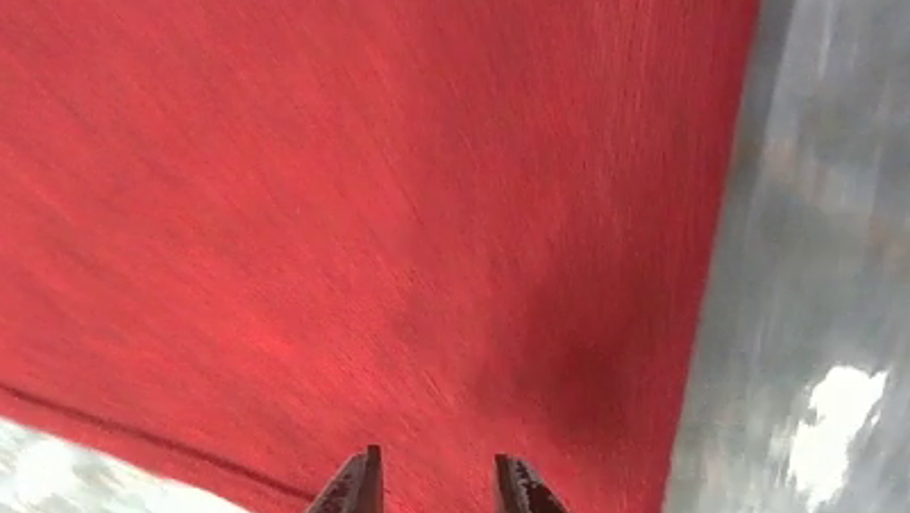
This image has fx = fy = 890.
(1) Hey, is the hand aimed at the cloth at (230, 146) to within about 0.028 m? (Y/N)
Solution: N.
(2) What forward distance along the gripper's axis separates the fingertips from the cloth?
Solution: Depth-wise, along the approach, the cloth lies in front of the fingers by 0.061 m.
